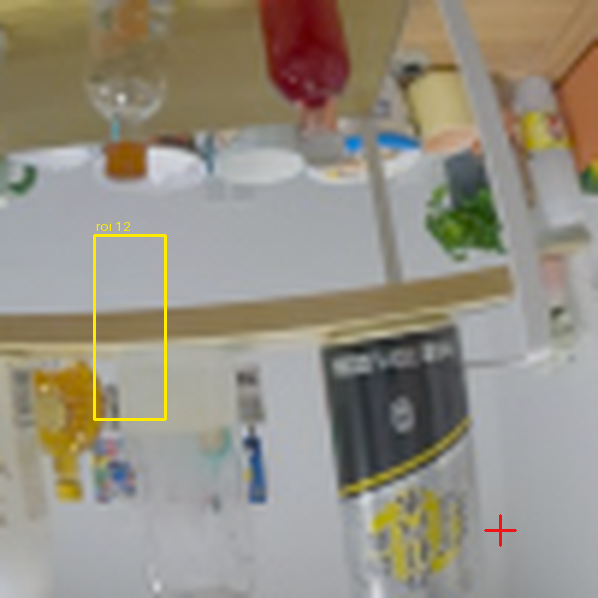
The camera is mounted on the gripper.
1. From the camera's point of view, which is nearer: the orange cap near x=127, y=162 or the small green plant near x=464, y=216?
The orange cap.
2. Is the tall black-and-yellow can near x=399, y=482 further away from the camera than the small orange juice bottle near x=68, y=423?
No.
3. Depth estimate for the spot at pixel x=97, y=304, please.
78.5 inches.
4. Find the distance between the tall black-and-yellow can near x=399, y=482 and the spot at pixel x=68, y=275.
81.8 inches.
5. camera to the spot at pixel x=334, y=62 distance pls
8.0 inches.
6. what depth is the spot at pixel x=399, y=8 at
9.9 inches.
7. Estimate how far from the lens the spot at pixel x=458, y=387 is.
7.3 inches.
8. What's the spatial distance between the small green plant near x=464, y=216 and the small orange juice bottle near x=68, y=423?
49.3 inches.
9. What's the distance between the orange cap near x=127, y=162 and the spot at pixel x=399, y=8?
6.9 inches.
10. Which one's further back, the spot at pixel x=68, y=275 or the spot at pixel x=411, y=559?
The spot at pixel x=68, y=275.
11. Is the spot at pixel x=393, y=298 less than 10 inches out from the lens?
Yes.
